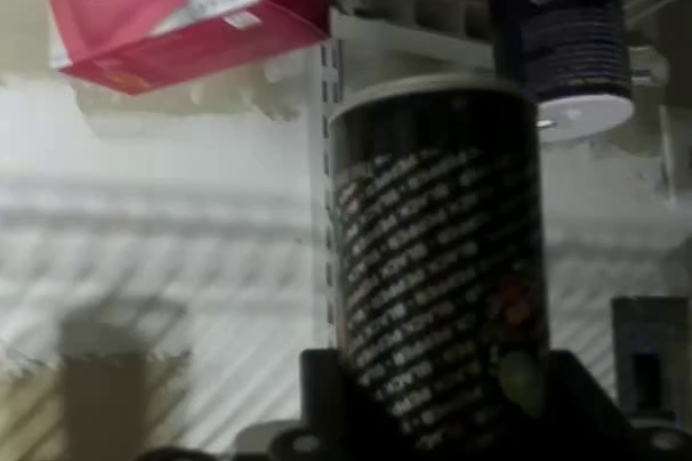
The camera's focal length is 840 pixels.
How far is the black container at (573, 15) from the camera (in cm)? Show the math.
Actual size ≈ 8.1 cm
Edges: (493, 26), (622, 10)
Apparent size = √((622 − 493)² + (26 − 10)²) = 130 px
Depth = focal length × actual size / apparent size = 840 × 8.1 / 130 = 52.3 cm
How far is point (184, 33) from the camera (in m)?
0.43
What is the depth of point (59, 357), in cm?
59.6
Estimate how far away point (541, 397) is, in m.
0.15
